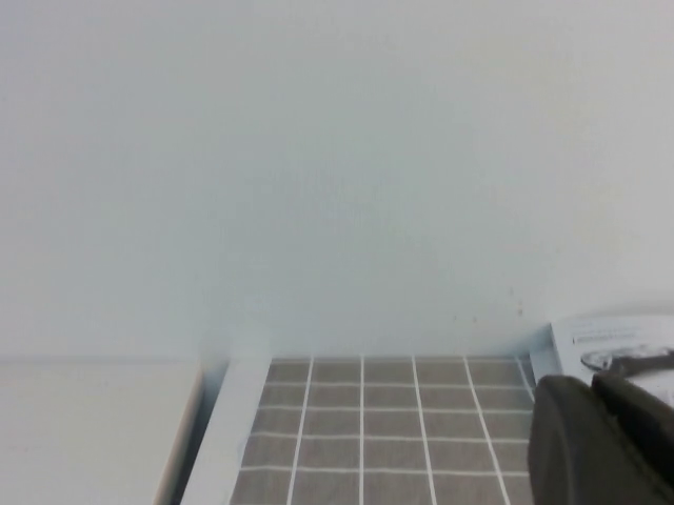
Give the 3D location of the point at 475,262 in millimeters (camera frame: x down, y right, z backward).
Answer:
(7, 129, -595)

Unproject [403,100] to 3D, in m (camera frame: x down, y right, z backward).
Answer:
(-0.129, 0.054, -0.524)

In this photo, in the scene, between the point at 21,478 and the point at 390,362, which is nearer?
the point at 21,478

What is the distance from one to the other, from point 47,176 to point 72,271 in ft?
0.320

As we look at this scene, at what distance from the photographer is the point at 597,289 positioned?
23.78 inches

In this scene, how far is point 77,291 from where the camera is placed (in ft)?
2.019

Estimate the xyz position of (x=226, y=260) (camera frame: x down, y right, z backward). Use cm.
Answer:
(0.5, -10.6, -59.7)

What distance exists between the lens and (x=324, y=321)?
62.7 cm

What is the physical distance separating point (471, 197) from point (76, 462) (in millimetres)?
393

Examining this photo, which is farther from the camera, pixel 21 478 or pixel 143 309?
pixel 143 309

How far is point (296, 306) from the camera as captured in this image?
2.037 ft

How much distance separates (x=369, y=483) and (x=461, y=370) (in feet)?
0.615

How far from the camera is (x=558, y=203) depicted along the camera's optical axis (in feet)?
1.860

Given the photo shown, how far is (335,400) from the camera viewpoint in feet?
1.866

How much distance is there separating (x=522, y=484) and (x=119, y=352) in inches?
16.04

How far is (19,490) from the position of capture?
1.527 ft

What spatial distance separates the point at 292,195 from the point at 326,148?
5.3 centimetres

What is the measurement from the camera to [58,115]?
532 millimetres

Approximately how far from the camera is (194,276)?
23.84 inches

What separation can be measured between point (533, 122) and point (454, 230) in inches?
4.58
